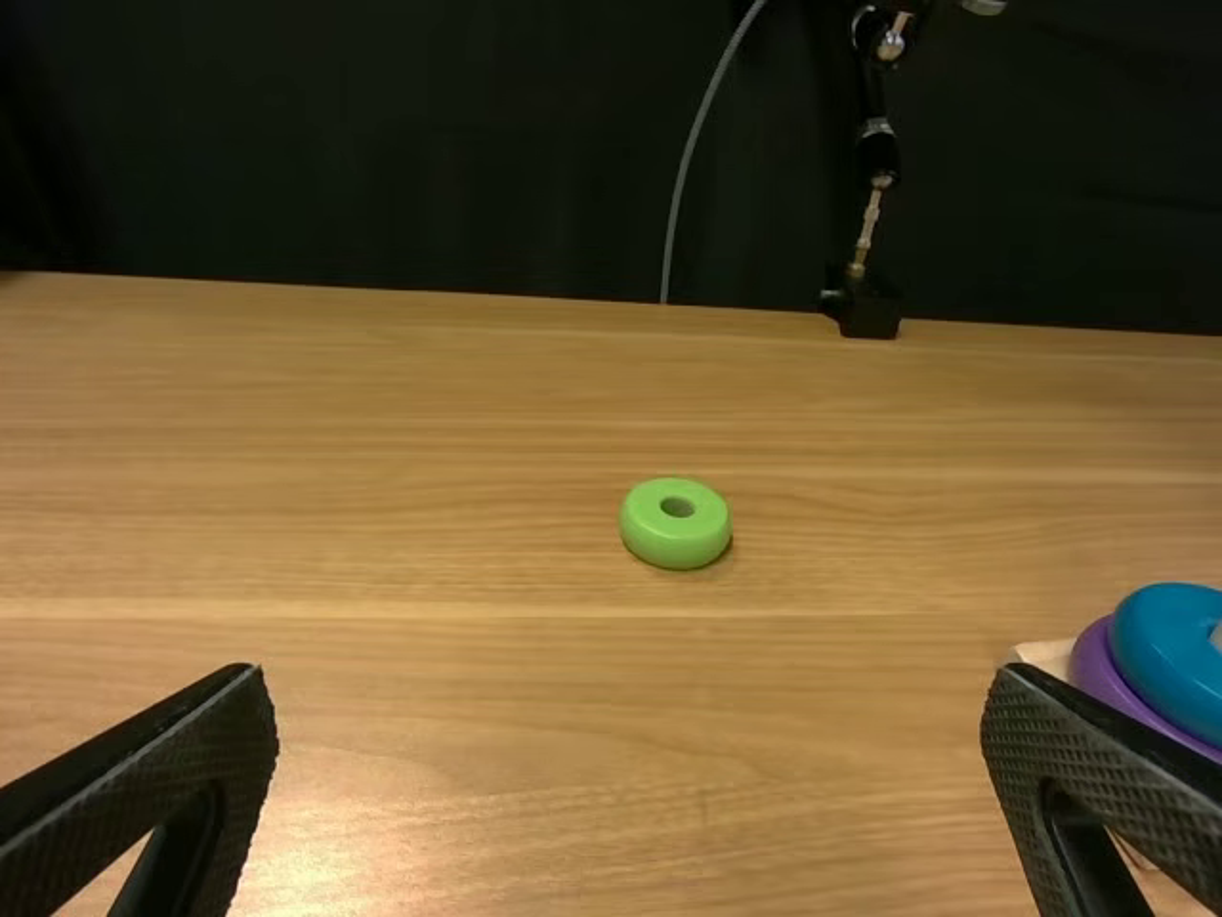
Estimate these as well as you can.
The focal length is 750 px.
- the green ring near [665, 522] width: 5.0 centimetres
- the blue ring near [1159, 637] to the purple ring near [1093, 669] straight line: 2.6 centimetres
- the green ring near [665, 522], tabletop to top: 2.0 centimetres
